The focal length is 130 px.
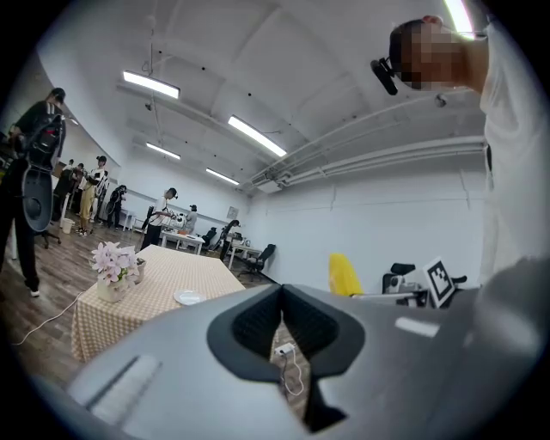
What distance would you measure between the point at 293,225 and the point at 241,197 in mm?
3325

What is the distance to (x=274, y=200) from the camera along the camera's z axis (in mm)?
4423

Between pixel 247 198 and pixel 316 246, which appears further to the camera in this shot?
pixel 247 198

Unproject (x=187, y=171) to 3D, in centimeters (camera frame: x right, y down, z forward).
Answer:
(-354.6, -188.6, 437.2)

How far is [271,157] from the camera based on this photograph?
3.531 metres

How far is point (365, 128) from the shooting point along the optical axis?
1957 millimetres

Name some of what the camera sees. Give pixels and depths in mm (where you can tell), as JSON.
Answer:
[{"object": "corn cob", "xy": [344, 276]}, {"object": "small white plate", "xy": [187, 298], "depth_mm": 472}]

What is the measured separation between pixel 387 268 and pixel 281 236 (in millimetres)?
2594

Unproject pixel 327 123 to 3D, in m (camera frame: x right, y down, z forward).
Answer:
(1.046, -1.977, 2.215)

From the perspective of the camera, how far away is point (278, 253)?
3.471 meters

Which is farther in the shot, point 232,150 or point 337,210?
point 232,150

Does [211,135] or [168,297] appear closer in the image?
[168,297]

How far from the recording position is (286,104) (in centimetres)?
199.8

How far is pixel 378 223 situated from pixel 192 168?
5.913 meters

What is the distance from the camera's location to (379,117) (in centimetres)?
162.3

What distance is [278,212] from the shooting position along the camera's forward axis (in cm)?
406.8

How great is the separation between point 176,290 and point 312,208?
9.753 ft

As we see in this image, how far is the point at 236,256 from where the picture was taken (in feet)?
15.826
